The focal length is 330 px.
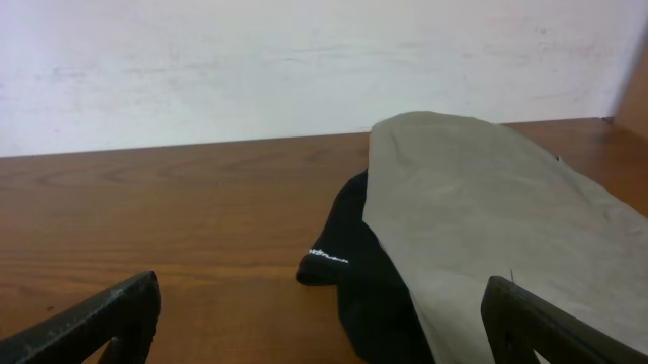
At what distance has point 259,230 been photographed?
15.14 inches

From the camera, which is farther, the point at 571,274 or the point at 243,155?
the point at 243,155

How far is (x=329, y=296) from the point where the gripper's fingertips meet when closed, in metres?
0.21

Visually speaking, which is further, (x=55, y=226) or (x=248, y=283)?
(x=55, y=226)

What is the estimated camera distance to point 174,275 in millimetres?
331

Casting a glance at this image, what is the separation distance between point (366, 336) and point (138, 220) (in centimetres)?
32.0

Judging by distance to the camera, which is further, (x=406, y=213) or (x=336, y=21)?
(x=336, y=21)

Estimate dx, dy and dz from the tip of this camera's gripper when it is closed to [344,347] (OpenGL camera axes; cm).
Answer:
(1.9, -9.5, -16.0)

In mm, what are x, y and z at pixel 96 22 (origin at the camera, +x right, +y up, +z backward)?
(-348, 245, -504)

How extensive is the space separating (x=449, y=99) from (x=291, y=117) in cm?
28.3

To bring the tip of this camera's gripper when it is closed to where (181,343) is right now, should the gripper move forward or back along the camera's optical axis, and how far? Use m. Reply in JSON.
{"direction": "forward", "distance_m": 0.171}

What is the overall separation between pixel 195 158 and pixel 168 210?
15.3 cm

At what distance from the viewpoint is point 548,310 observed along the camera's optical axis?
71 mm

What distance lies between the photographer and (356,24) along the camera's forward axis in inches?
20.19

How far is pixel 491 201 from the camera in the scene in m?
0.37

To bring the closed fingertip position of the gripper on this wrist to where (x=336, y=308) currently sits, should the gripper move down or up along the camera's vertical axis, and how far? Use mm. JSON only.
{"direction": "down", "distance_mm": 77}

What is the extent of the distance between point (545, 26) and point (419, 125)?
0.26 meters

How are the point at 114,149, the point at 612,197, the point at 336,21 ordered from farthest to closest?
the point at 114,149 → the point at 336,21 → the point at 612,197

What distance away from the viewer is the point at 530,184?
1.319ft

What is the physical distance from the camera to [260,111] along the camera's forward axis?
585 millimetres

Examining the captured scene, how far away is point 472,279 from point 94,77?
2.077 ft

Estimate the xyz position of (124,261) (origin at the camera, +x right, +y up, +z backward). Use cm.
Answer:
(-21.3, -8.8, -35.3)

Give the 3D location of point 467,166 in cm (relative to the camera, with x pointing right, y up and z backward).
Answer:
(19.3, 1.9, -43.3)

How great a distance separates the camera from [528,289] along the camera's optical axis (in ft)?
0.91

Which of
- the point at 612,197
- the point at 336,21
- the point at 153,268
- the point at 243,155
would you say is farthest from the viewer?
the point at 243,155

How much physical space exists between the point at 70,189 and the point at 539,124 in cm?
79.4

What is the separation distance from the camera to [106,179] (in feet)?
1.70
